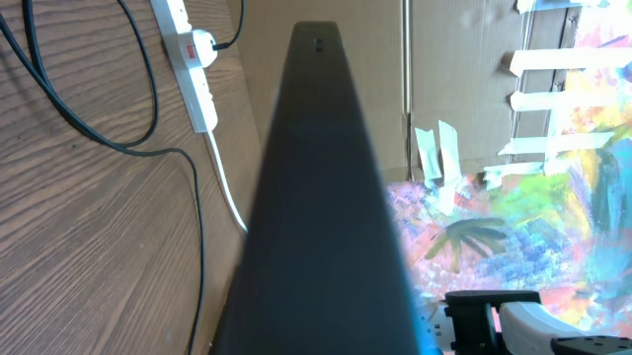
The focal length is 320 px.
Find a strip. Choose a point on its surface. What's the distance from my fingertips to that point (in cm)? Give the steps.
Where the fingertips would meet: at (313, 291), depth ≈ 9.5 cm
Strip: at (587, 141), depth ≈ 98.4 cm
Forward = object depth − fingertip depth = 98.4 − 9.5 = 88.9 cm
Right of the fingertips ≈ 83.9 cm
Down from the fingertips ≈ -14.7 cm
Total distance = √(forward² + right² + down²) = √(88.9² + 83.9² + (-14.7)²) = 123.1 cm
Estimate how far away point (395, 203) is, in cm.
108.8
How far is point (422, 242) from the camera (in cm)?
117.1
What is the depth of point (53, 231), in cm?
25.0
